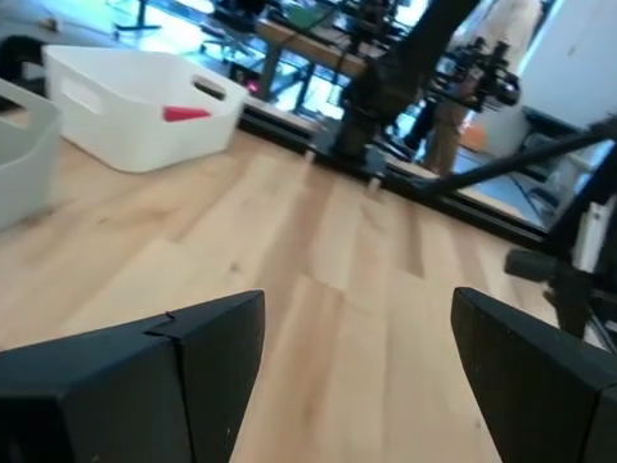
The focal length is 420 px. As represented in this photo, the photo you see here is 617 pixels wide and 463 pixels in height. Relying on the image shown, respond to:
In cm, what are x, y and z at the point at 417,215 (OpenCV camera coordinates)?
(16.1, -2.4, 61.4)

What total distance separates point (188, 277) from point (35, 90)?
32.7 cm

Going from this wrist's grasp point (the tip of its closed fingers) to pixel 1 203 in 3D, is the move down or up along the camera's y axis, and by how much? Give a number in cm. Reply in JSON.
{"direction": "up", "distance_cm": 3.9}

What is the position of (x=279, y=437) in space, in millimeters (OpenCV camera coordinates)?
(-17, 125, 250)

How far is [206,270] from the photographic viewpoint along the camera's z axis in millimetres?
352

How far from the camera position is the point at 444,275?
0.491 meters

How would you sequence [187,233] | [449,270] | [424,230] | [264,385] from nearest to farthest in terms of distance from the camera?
[264,385], [187,233], [449,270], [424,230]

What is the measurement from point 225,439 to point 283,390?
8.40 inches

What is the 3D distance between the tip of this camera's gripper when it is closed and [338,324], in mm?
252

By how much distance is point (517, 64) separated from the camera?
197.9 centimetres

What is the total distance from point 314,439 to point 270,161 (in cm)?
40.4

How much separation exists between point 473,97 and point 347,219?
1658 mm

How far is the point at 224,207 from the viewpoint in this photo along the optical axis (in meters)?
0.444

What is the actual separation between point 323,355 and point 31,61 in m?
0.514

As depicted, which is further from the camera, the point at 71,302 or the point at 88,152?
the point at 88,152

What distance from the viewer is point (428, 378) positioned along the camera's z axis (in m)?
0.335

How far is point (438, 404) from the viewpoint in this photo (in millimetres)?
316

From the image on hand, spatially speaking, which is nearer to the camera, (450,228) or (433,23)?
(433,23)

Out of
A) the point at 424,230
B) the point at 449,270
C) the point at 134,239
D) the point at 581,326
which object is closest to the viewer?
the point at 581,326

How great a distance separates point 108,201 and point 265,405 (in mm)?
239

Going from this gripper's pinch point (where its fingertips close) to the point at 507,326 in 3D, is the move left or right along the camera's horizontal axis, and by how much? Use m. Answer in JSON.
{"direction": "right", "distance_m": 0.025}

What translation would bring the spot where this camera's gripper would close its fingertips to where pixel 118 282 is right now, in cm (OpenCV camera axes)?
(-15.2, 1.7, 19.9)

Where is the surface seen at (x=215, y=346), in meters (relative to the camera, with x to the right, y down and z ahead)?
(-0.017, 0.021, 0.075)

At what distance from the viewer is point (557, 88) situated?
3816 mm

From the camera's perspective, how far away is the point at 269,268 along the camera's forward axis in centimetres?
38.6

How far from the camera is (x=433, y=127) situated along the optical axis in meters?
2.962

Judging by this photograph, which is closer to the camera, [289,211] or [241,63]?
[289,211]
